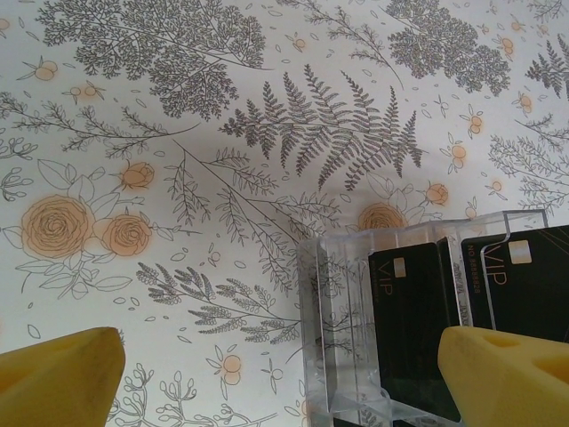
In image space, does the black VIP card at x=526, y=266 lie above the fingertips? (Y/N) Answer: Y
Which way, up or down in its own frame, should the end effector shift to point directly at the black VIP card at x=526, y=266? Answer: down
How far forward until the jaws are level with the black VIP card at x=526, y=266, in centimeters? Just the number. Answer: 6.9
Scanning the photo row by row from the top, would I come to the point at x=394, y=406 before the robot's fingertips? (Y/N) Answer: N
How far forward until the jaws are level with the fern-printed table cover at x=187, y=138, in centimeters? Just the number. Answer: 16.8
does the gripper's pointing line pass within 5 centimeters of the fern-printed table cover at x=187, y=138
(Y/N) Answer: N
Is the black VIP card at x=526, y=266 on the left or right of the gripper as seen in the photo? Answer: right
